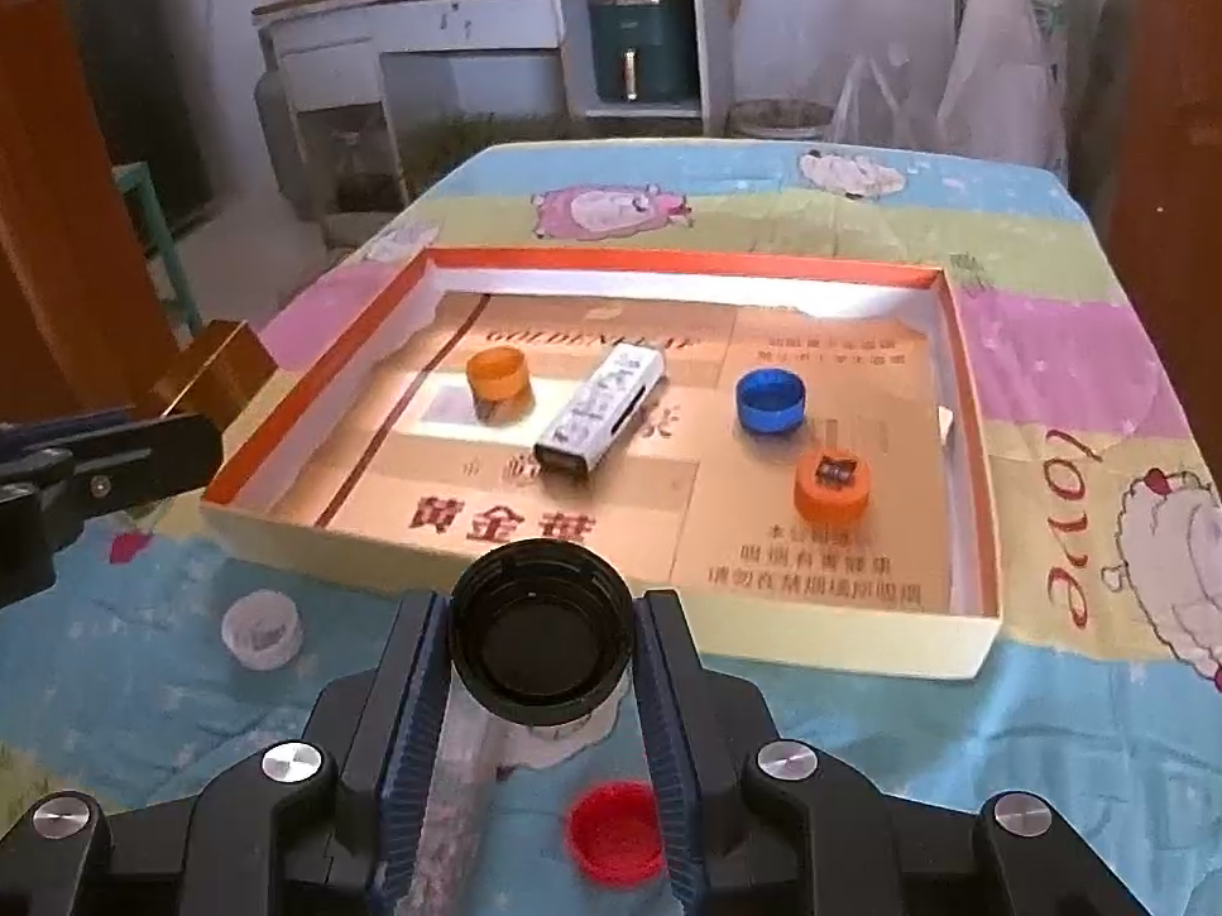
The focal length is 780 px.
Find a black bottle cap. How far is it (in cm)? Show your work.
Pixel: (544, 639)
Endpoints: (540, 539), (545, 726)
Apparent size = sqrt((545 - 540)^2 + (726 - 539)^2) = 187 px
True size: about 3.1 cm
Distance from the camera = focal length * true size / apparent size = 780 * 3.1 / 187 = 12.9 cm
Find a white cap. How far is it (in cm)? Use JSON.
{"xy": [262, 629], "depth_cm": 26.7}
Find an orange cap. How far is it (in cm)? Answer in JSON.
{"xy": [499, 387], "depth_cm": 36.5}
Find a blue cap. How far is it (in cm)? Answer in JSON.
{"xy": [774, 402], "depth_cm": 32.4}
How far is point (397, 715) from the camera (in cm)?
8.9
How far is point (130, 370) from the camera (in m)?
0.389
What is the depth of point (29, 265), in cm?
31.9
